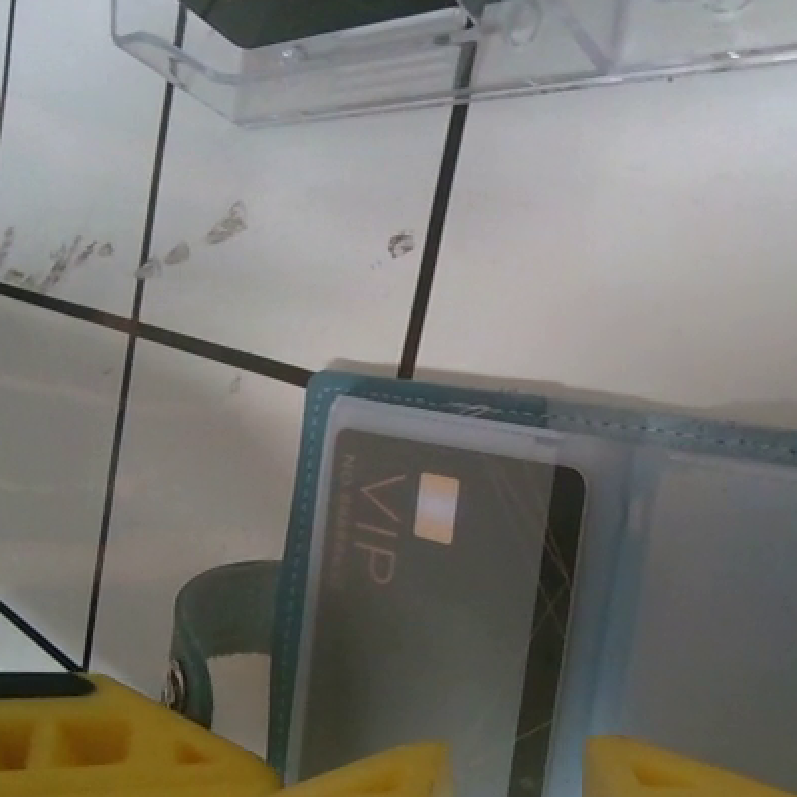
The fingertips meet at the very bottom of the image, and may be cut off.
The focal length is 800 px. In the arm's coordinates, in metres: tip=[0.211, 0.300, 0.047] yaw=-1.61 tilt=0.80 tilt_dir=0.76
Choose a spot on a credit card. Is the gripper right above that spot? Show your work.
Credit card: pixel (449, 542)
Spot straight below the gripper: (617, 736)
Error right in the image ≈ -0.029 m
Error up in the image ≈ 0.028 m
Image right, in the arm's axes = (cos(yaw), sin(yaw)) = (cos(-1.61), sin(-1.61)) = (-0.039, -0.999)
Image up, in the arm's axes = (-sin(yaw), cos(yaw)) = (0.999, -0.039)
Move = error right × image right + error up × image up = -0.029 × (-0.039, -0.999) + 0.028 × (0.999, -0.039) = (0.029, 0.028) m
Goal = tip + move = (0.211, 0.300) + (0.029, 0.028) = (0.240, 0.328) m
Length of the move = √(0.029² + 0.028²) = 0.040 m
Lined up (within 0.02 m)? 0.040 ≥ 0.02, so no
